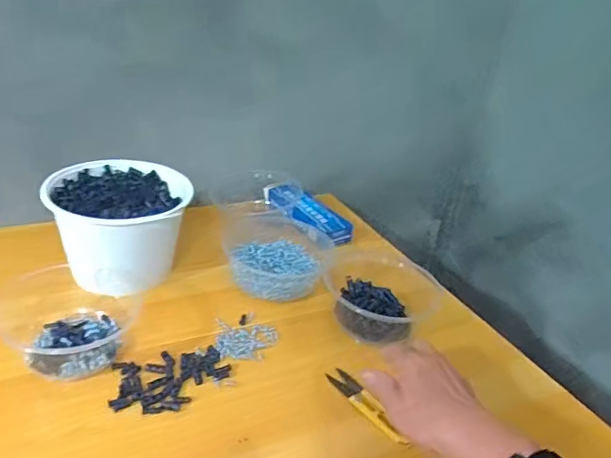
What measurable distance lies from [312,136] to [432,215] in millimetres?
402

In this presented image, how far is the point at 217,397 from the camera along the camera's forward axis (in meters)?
0.487

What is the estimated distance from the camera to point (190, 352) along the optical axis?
52.9 cm

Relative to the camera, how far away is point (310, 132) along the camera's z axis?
4.447 feet

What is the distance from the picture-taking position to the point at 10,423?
1.377ft

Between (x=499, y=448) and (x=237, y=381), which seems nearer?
(x=499, y=448)

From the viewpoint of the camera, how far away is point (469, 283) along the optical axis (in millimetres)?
1105

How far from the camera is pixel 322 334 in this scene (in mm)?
591

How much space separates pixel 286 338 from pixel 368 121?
78.3 centimetres

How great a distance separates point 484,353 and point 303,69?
36.62 inches

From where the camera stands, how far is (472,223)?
3.482 ft

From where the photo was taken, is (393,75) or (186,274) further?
(393,75)

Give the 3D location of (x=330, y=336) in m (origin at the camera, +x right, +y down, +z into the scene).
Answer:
(0.029, 0.124, 0.591)

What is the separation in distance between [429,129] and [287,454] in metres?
0.839

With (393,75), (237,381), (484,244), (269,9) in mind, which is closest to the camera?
(237,381)

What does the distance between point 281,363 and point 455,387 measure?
20.1 cm

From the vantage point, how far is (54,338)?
0.504 m

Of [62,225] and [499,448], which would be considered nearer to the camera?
[499,448]

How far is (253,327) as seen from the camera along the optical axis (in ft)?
1.915

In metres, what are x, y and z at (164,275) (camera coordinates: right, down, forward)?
(-0.180, 0.060, 0.644)

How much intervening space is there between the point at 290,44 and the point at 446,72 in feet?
1.493

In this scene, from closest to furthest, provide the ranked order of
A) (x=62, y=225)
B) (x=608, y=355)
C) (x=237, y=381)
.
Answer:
1. (x=237, y=381)
2. (x=62, y=225)
3. (x=608, y=355)

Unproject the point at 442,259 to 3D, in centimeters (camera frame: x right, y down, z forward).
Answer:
(30.1, 6.8, 114.1)
